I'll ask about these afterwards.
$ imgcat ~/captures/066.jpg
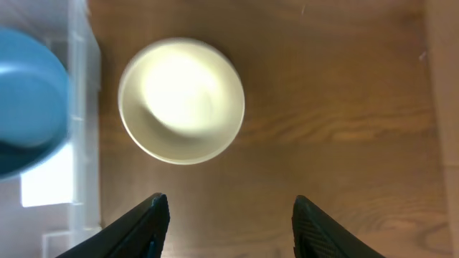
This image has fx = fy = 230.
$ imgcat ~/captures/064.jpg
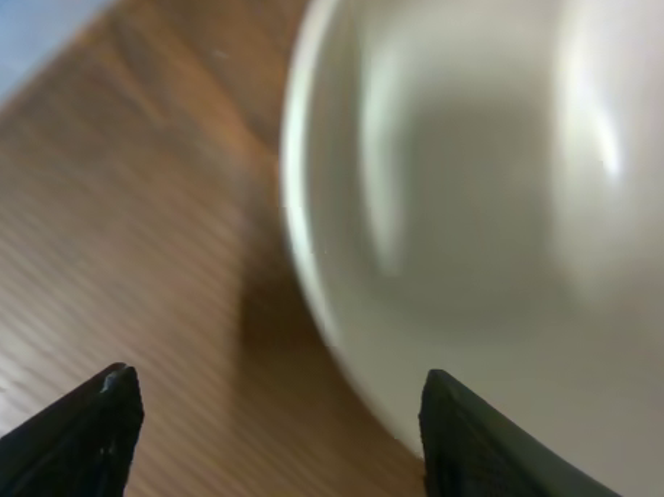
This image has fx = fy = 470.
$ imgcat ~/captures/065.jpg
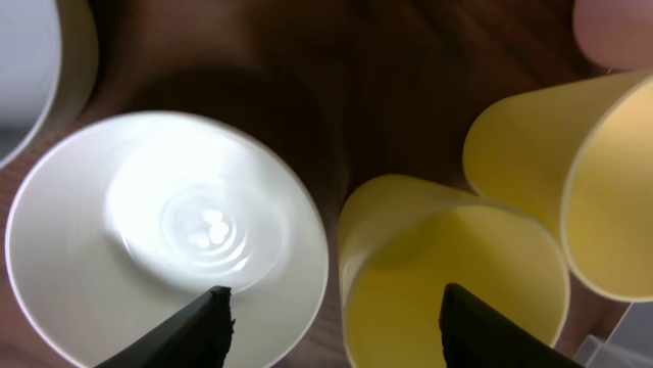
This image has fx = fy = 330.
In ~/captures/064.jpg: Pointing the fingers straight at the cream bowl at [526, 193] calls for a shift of 9.8 centimetres to the right and 1.0 centimetres up.
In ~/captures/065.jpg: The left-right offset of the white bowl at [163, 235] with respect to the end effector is 8.5 centimetres to the left.
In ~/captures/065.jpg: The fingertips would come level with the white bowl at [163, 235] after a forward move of 7.1 centimetres.
